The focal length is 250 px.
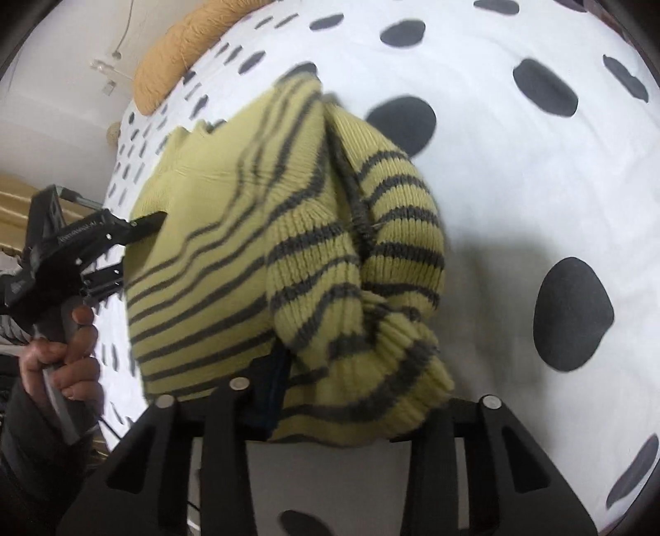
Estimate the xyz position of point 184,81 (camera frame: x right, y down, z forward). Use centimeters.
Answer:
(-49.1, -64.4, 56.9)

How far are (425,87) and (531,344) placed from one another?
21.4 cm

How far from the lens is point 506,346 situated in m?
0.111

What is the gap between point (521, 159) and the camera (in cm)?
12.1

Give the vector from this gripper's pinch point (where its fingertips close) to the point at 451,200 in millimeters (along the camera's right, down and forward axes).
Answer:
(77, -82, 16)

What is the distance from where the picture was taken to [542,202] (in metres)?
0.112

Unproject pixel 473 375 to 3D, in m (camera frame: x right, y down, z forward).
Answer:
(0.080, 0.058, 0.117)

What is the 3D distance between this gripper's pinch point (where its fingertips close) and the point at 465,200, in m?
0.119

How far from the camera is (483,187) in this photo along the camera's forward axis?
0.136 metres

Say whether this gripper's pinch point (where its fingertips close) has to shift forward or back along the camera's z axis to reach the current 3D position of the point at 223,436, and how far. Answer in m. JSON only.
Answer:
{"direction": "back", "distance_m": 0.077}

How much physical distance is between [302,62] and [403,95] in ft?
0.597

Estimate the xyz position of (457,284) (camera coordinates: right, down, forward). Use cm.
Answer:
(7.4, 0.7, 13.4)

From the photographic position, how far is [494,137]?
0.133 metres

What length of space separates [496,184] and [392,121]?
96 millimetres

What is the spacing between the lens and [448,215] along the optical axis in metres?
0.145

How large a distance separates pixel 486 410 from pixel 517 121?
186mm

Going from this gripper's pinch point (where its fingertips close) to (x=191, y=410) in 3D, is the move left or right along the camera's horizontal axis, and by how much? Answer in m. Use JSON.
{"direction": "left", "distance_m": 0.047}

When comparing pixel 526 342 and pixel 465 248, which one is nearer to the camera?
pixel 526 342

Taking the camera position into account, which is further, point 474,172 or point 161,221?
point 161,221

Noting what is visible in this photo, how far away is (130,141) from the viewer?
0.800 m

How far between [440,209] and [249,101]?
31.2cm

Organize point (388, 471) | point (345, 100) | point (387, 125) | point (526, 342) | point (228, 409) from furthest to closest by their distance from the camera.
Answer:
point (345, 100) > point (387, 125) > point (388, 471) > point (526, 342) > point (228, 409)

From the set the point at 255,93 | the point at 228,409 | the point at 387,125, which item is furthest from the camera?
the point at 255,93

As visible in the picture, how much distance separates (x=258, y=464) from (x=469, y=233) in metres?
0.259

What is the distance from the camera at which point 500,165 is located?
13.0 cm

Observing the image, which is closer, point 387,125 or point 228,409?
point 228,409

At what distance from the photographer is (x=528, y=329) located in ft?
0.347
